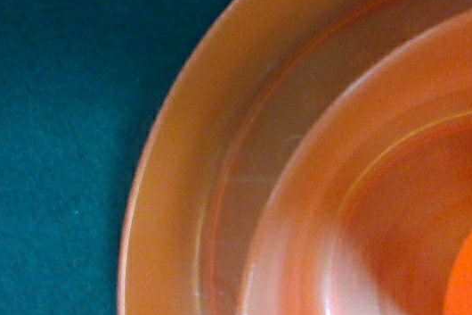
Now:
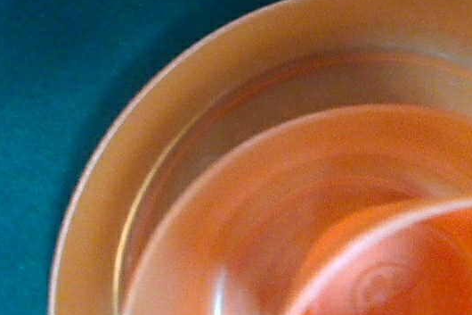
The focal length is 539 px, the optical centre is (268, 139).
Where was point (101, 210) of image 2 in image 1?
[182, 143]
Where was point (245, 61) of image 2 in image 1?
out of view
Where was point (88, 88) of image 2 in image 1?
out of view
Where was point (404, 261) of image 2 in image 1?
out of view
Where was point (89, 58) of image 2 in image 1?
out of view
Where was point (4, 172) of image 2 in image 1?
[59, 95]
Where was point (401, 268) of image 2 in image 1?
out of view
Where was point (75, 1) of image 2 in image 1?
out of view
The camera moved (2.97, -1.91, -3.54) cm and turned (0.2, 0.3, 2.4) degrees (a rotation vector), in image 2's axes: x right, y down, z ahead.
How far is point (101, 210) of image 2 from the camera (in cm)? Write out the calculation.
In image 1: (182, 143)
Lens distortion: small
With the camera's turn undone = (182, 143) rotated by (-0.2, -0.3, -2.4) degrees = (179, 149)
Disparity in x = 179 - 101 = 78 px
Pixels from centre = 179 - 268 = -89 px
Depth = (focal length * move right - pixels from centre * move ahead) / disparity = (539 * 2.97 - (-89) * (-3.54)) / 78 = (1600.83 - 315.06) / 78 = 1285.77 / 78 = 16.5 cm
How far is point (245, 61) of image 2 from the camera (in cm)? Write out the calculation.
In image 1: out of view, so can't triangulate
Depth: about 16.6 cm
